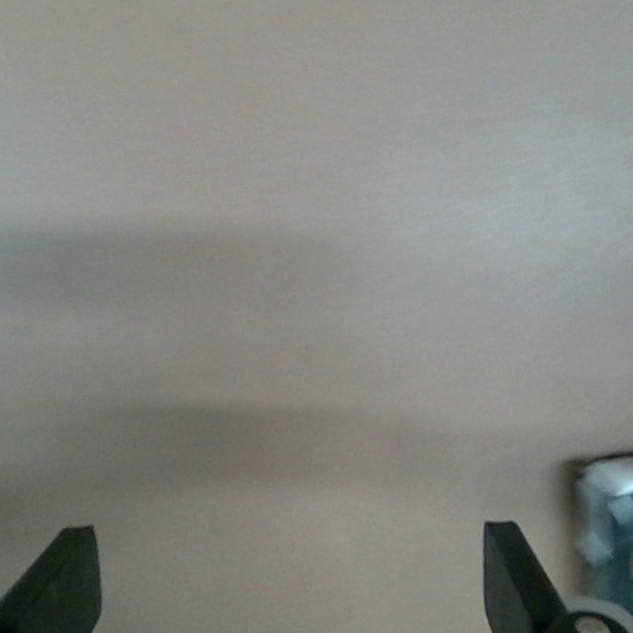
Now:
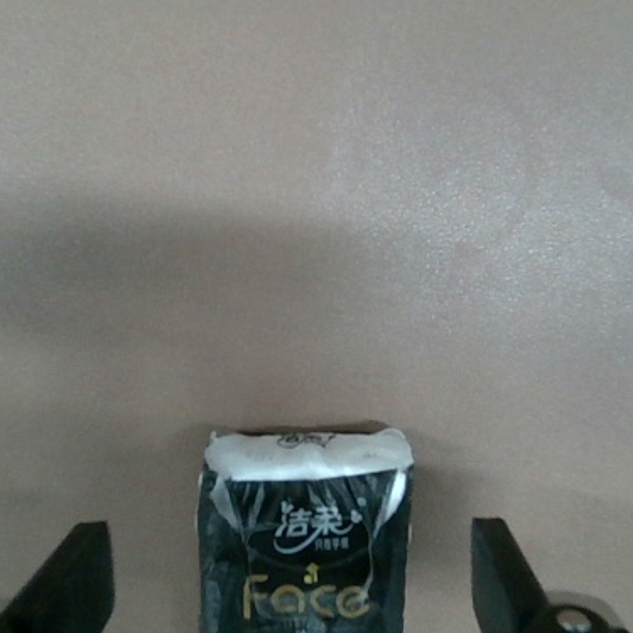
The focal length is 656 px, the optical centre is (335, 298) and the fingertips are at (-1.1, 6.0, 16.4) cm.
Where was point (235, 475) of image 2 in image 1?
[624, 489]
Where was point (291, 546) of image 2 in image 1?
out of view
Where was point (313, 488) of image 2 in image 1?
out of view
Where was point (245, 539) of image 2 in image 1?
[630, 529]
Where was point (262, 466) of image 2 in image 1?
out of view
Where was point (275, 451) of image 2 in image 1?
out of view
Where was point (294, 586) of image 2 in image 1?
out of view
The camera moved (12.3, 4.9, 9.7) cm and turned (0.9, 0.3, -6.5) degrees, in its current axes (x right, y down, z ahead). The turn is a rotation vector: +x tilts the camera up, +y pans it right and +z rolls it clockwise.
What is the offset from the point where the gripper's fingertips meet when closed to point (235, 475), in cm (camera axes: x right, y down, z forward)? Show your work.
Same point in image 1: (624, 489)
Lens distortion: small
Without the rotation = (624, 489) rotated by (-0.9, -0.3, 6.5) degrees = (597, 531)
Disparity in x = 597 - 235 = 362 px
Pixels from centre = 597 - 335 = 262 px
Depth = (focal length * move right - pixels from centre * move ahead) / disparity = (656 * 12.3 - 262 * 9.7) / 362 = (8068.8 - 2541.4) / 362 = 5527.4 / 362 = 15.3 cm
Right of the camera = (x - centre x) * depth / focal length = (235 - 335) * 15.3 / 656 = -2.3 cm
Down from the camera = (y - centre y) * depth / focal length = (475 - 298) * 15.3 / 656 = 4.1 cm
From the fingertips = (right, down, depth) - fingertips = (-2.3, 4.1, 15.3) - (-1.1, 6.0, 16.4) = (-1.2, -1.9, -1.1) cm
Between the fingers? no
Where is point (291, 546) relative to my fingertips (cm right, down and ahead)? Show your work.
Same point in image 1: out of view, so can't triangulate
Depth ~ 15.2 cm
Right of the camera = (x - centre x) * depth / focal length = (291 - 335) * 15.2 / 656 = -1.0 cm
Down from the camera = (y - centre y) * depth / focal length = (546 - 298) * 15.2 / 656 = 5.7 cm
From the fingertips = (right, down, depth) - fingertips = (-1.0, 5.7, 15.2) - (-1.1, 6.0, 16.4) = (0.1, -0.3, -1.2) cm
Between the fingers? yes
